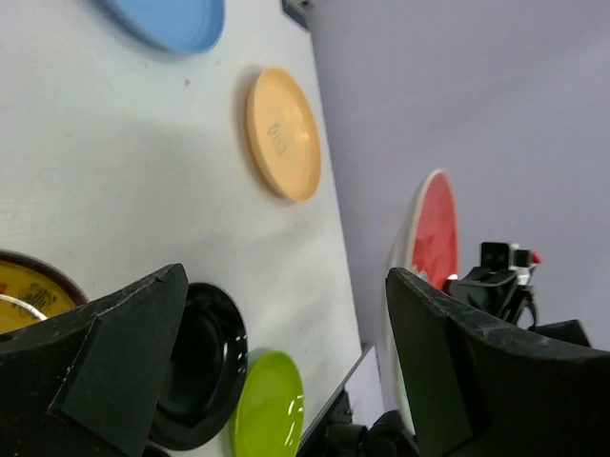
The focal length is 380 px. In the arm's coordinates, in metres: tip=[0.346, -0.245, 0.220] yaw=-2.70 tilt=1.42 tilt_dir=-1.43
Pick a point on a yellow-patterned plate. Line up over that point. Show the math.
Yellow-patterned plate: at (32, 283)
Going straight down, the gripper lands at: (14, 305)
Error right in the image ≈ 0.005 m
Error up in the image ≈ 0.014 m
Image right, in the arm's axes = (cos(yaw), sin(yaw)) = (cos(-2.70), sin(-2.70)) = (-0.904, -0.427)
Image up, in the arm's axes = (-sin(yaw), cos(yaw)) = (0.427, -0.904)
Move = error right × image right + error up × image up = 0.005 × (-0.904, -0.427) + 0.014 × (0.427, -0.904) = (0.001, -0.015) m
Target = tip + move = (0.346, -0.245) + (0.001, -0.015) = (0.347, -0.260) m
Length of the move = √(0.001² + (-0.015)²) = 0.015 m
Lined up before the move (within 0.02 m)? 0.015 < 0.02, so yes
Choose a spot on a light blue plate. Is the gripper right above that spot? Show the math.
Light blue plate: at (178, 26)
Going straight down, the gripper lands at: (14, 305)
Error right in the image ≈ 0.076 m
Error up in the image ≈ 0.303 m
Image right, in the arm's axes = (cos(yaw), sin(yaw)) = (cos(-2.70), sin(-2.70)) = (-0.904, -0.427)
Image up, in the arm's axes = (-sin(yaw), cos(yaw)) = (0.427, -0.904)
Move = error right × image right + error up × image up = 0.076 × (-0.904, -0.427) + 0.303 × (0.427, -0.904) = (0.061, -0.306) m
Target = tip + move = (0.346, -0.245) + (0.061, -0.306) = (0.407, -0.551) m
Length of the move = √(0.061² + (-0.306)²) = 0.312 m
Lined up (within 0.02 m)? 0.312 ≥ 0.02, so no
